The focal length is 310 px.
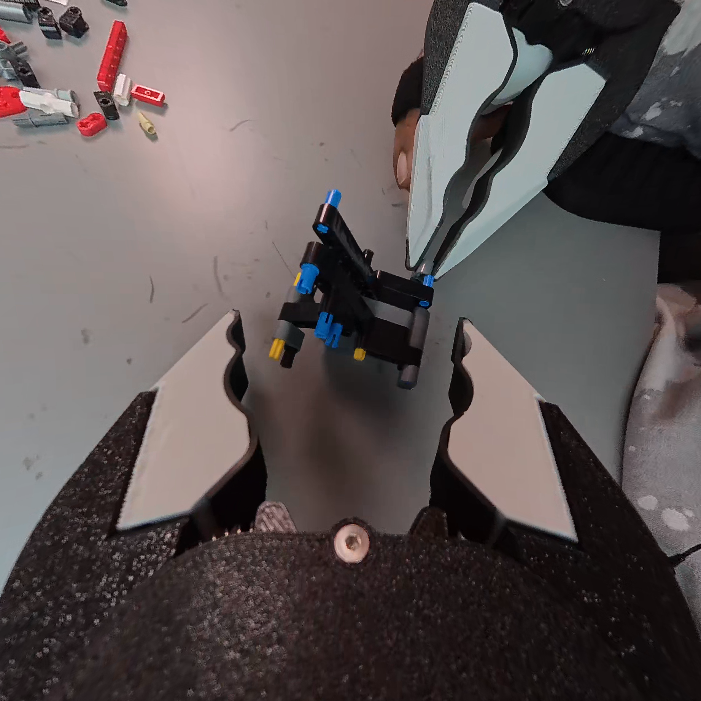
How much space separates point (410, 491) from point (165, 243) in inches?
7.28

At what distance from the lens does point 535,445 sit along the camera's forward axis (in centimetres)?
7.4

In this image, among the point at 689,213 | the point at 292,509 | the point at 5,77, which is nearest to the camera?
the point at 292,509

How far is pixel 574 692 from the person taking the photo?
39mm

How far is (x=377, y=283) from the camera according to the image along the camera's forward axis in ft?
0.450

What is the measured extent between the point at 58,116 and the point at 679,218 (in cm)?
43.1

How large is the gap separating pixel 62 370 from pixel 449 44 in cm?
21.7

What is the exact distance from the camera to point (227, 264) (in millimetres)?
170

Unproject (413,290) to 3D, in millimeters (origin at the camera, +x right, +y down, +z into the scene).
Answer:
(29, -28, 143)

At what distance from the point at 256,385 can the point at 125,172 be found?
0.143 metres

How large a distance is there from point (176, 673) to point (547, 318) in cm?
23.4

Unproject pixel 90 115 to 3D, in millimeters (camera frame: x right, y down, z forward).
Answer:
(-147, -133, 171)

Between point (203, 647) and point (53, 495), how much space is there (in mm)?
136

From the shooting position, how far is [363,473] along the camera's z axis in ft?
0.509

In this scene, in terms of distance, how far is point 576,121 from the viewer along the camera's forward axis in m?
0.129

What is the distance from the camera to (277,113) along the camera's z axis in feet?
0.673

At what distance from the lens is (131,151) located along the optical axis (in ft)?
0.574

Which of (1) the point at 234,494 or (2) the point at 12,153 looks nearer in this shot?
(1) the point at 234,494

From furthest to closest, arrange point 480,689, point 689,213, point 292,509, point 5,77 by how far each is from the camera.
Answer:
point 689,213 > point 5,77 > point 292,509 > point 480,689

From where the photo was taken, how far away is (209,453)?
71 mm

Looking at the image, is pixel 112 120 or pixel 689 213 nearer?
pixel 112 120

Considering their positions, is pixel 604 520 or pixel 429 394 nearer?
pixel 604 520

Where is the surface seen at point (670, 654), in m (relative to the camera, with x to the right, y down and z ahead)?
(0.045, 0.043, 0.044)
